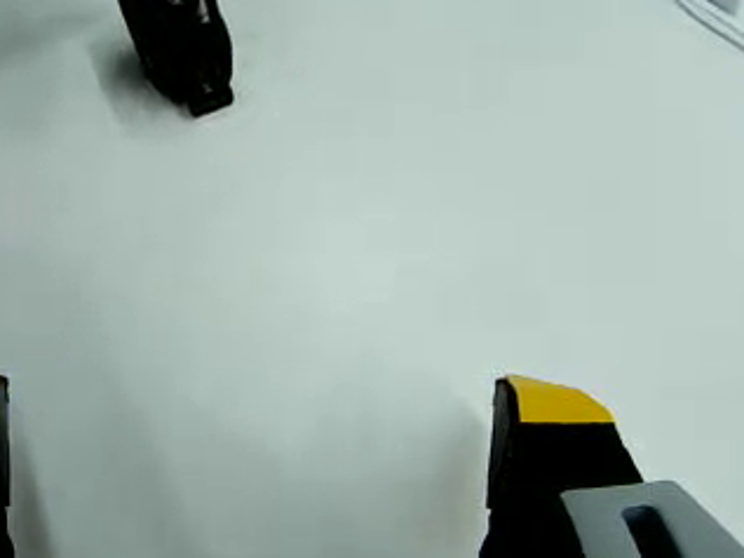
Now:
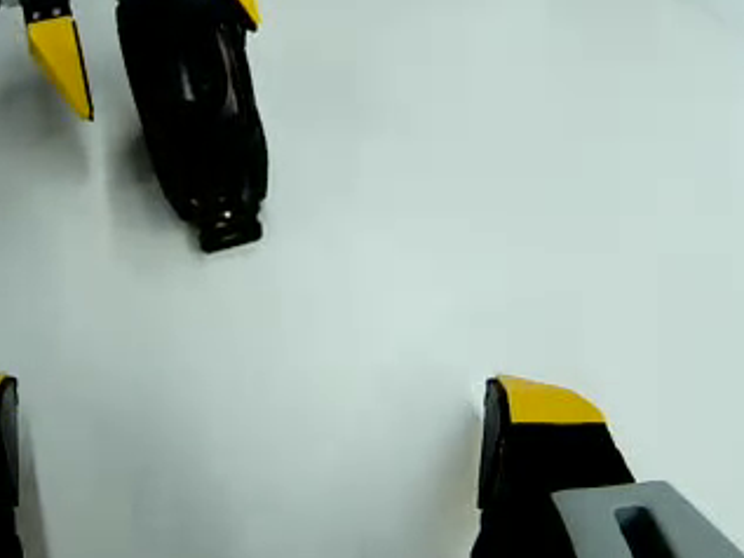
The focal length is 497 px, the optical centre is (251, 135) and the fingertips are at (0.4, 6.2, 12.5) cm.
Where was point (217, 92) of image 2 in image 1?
[193, 2]
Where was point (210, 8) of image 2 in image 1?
out of view
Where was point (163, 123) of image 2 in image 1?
[157, 27]
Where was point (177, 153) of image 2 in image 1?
[162, 52]
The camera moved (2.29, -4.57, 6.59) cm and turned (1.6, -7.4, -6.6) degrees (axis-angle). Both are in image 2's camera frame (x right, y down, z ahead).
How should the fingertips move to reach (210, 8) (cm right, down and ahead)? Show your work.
Same point in image 1: out of view, so can't triangulate
Estimated depth ≈ 18.0 cm
Right of the camera = (x - centre x) × depth / focal length = (210 - 251) × 18.0 / 497 = -1.5 cm
Down from the camera = (y - centre y) × depth / focal length = (8 - 135) × 18.0 / 497 = -4.6 cm
From the fingertips = (right, down, depth) - fingertips = (-1.5, -4.6, 18.0) - (0.4, 6.2, 12.5) = (-1.9, -10.8, 5.5) cm
Would closing now pinch that exact spot? no
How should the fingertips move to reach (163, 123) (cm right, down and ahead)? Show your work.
Same point in image 1: (157, 27)
Lens distortion: small
With the camera's turn undone = (157, 27) rotated by (-1.6, 7.4, 6.6) degrees = (234, 37)
Shift in y = 37 - 123 = -86 px
Pixels from centre = 37 - 135 = -98 px
Depth = (focal length × move down - pixels from centre × move ahead) / shift = (497 × (-4.57) - (-98) × 6.59) / (-86) = (-2271.29 - (-645.82)) / (-86) = -1625.47 / (-86) = 18.9 cm
Right of the camera = (x - centre x) × depth / focal length = (163 - 251) × 18.9 / 497 = -3.3 cm
Down from the camera = (y - centre y) × depth / focal length = (123 - 135) × 18.9 / 497 = -0.5 cm
From the fingertips = (right, down, depth) - fingertips = (-3.3, -0.5, 18.9) - (0.4, 6.2, 12.5) = (-3.7, -6.7, 6.4) cm
Would closing now pinch that exact spot? no
